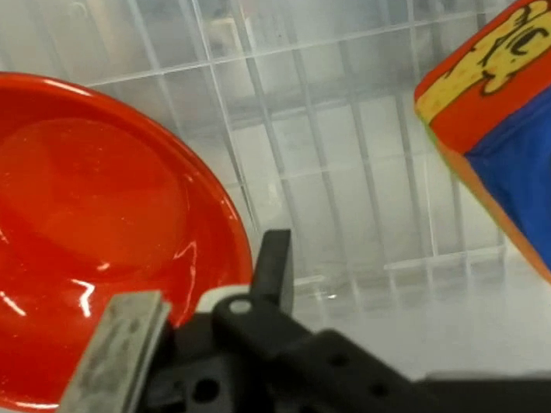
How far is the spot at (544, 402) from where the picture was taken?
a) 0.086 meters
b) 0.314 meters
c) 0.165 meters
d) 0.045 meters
a
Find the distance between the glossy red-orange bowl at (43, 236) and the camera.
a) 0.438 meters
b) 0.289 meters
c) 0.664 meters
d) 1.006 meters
b
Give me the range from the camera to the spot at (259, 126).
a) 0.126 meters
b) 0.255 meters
b
